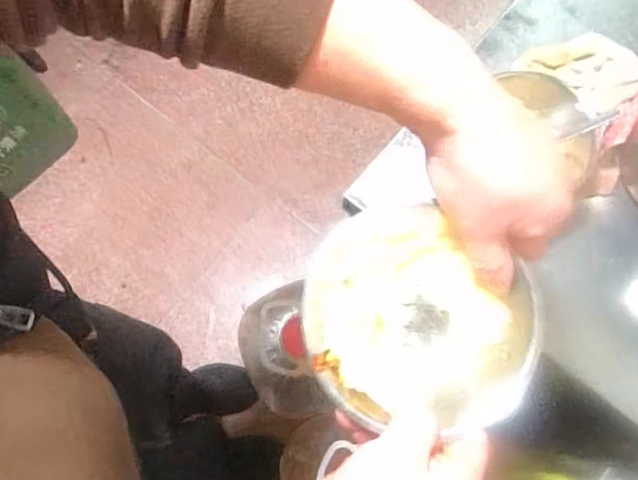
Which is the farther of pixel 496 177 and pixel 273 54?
pixel 496 177

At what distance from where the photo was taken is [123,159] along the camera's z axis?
4.951ft

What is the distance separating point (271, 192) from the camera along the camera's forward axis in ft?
4.94

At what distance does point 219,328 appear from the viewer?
4.524 ft

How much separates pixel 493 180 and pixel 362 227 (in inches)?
3.47

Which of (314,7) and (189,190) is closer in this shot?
(314,7)

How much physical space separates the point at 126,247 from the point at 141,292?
0.14 meters

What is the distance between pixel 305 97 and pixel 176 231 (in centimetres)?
51.2

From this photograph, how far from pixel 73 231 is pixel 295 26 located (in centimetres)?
139.2

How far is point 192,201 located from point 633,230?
1121 mm

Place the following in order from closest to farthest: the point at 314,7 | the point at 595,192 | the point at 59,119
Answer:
the point at 314,7
the point at 595,192
the point at 59,119

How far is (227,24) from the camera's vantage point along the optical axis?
251mm

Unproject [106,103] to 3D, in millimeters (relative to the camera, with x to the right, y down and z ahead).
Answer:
(-597, -382, 1530)

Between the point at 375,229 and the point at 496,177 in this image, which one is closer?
the point at 496,177

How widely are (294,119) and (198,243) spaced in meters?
0.43

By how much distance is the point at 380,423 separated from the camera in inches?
13.48

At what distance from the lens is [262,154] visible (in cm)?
151.2

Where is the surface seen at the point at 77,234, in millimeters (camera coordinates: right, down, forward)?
(-655, -15, 1477)

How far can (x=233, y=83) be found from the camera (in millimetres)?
1476

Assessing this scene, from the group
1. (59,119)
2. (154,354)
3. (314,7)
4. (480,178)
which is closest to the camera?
(314,7)

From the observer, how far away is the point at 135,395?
0.80 meters

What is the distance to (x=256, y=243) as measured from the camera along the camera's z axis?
1.47m

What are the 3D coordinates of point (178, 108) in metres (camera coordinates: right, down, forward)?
(-0.387, -0.364, 1.505)
